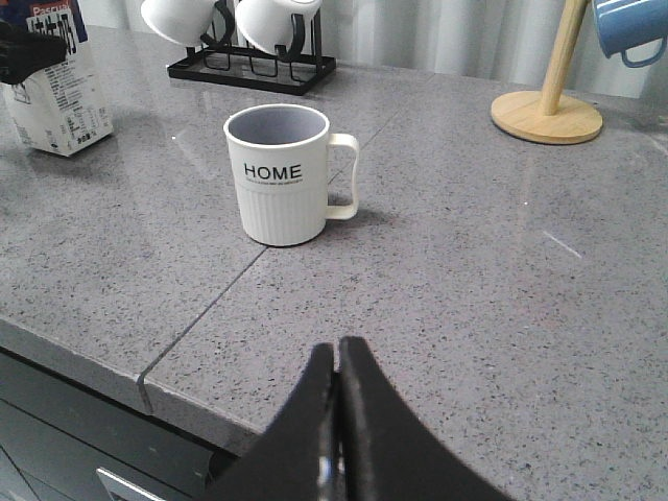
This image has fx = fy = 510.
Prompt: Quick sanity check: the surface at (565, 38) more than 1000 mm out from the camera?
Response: no

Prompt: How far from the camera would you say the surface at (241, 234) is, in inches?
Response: It's 17.7 in away.

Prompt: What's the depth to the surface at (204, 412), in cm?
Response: Depth: 31.3 cm.

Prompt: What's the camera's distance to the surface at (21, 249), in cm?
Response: 43.7 cm.

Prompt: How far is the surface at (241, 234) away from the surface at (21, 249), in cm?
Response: It comes to 18.3 cm.

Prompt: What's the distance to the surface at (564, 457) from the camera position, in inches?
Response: Around 11.1 in.

